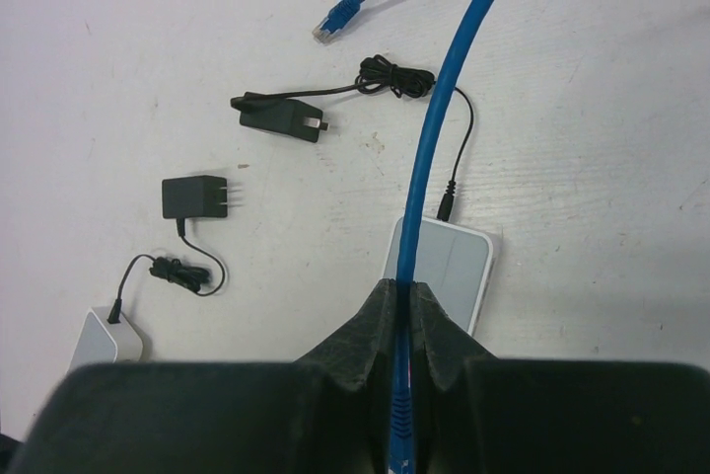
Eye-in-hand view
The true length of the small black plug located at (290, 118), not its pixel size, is 2.7 inches.
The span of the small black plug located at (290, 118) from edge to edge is 1.0 inches.
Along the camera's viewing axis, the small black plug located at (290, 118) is 11.9 inches out.
